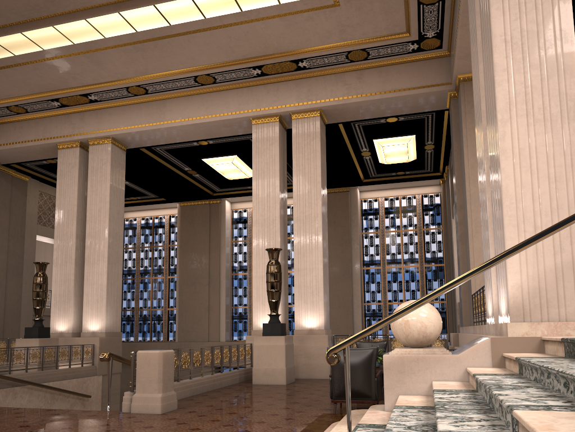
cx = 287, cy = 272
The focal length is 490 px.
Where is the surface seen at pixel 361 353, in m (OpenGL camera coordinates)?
(0.93, -1.01, -6.21)

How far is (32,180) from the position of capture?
1696 centimetres

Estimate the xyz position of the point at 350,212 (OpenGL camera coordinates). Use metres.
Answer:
(2.33, 2.22, -18.38)

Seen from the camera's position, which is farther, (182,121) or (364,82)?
(182,121)

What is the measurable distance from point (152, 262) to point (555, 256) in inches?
731

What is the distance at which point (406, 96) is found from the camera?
37.1ft

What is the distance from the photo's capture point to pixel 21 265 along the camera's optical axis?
53.4 feet

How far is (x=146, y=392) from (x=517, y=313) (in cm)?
460

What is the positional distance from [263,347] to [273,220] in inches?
134

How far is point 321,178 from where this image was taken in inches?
464

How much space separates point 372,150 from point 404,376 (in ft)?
38.3

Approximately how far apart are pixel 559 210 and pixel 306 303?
24.6 feet

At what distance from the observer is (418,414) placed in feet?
11.4

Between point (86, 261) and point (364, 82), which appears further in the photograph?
point (86, 261)

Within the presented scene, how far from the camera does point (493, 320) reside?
5408 millimetres

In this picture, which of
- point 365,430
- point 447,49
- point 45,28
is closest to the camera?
point 365,430

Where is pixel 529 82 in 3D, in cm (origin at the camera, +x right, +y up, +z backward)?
(223, 175, -455)

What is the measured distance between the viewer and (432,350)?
460 centimetres

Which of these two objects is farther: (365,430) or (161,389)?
(161,389)

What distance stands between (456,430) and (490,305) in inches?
147

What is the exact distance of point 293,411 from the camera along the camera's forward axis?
6.50 m

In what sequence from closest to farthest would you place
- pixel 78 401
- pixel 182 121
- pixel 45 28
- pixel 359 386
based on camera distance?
pixel 359 386
pixel 45 28
pixel 78 401
pixel 182 121

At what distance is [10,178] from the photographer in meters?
16.0
